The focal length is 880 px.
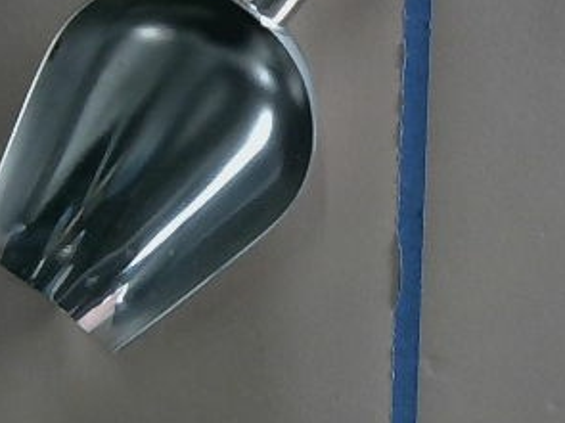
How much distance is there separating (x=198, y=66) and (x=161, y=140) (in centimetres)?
3.0

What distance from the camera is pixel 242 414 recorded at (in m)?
0.361

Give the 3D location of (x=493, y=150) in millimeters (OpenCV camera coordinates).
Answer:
(79, -23, 326)

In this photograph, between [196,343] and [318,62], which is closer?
[318,62]

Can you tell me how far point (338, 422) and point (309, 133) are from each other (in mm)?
123

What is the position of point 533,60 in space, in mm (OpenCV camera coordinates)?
(92, -55, 317)

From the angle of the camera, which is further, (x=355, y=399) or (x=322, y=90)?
(x=355, y=399)

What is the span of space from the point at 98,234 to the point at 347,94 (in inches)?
4.12

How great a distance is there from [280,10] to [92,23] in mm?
64

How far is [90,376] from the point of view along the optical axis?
36.4cm

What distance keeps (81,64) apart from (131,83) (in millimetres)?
18

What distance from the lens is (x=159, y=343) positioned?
14.10 inches

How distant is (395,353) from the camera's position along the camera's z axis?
34.8cm

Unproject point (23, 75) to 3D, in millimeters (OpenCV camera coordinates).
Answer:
(-99, -52, 342)

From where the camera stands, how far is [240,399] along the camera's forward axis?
35.9 centimetres

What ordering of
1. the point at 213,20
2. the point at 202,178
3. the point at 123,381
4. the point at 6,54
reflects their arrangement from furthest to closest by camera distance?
the point at 123,381 > the point at 6,54 > the point at 202,178 > the point at 213,20

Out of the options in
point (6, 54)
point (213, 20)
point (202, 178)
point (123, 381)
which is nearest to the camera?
point (213, 20)

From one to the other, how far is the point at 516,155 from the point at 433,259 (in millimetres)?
50

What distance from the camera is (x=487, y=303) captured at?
1.112ft

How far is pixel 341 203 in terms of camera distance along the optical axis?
33.8cm

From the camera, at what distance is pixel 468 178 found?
330 millimetres

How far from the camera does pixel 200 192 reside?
315 mm

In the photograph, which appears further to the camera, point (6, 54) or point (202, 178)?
point (6, 54)
